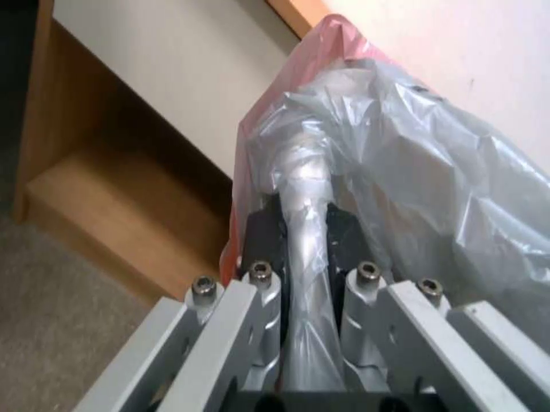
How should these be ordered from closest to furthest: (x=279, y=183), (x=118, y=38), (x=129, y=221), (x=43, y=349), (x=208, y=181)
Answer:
(x=279, y=183), (x=118, y=38), (x=43, y=349), (x=129, y=221), (x=208, y=181)

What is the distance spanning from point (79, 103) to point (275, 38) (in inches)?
13.61

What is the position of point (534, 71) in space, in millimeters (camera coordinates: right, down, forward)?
(494, -193, 526)

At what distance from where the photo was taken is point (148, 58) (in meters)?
0.280

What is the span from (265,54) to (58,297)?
0.414 metres

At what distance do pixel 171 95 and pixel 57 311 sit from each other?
320mm

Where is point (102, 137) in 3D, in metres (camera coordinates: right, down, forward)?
(-0.333, -0.099, 0.535)

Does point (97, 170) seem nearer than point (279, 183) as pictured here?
No

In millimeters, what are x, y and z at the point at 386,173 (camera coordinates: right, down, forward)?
(57, -12, 144)

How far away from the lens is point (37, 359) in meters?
0.375

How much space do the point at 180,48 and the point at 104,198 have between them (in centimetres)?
30.3

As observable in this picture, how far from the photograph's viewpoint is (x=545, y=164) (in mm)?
587

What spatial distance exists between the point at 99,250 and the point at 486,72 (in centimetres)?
73.9

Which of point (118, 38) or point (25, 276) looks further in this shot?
point (25, 276)

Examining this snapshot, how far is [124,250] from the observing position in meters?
0.449

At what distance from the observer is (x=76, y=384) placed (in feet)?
1.271

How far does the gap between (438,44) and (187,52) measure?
493mm

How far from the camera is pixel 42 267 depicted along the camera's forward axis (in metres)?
0.424

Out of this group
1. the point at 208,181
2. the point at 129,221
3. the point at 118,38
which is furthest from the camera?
the point at 208,181

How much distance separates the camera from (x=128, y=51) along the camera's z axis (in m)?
0.280

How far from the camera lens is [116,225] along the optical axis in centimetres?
46.3

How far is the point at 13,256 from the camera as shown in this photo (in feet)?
1.342
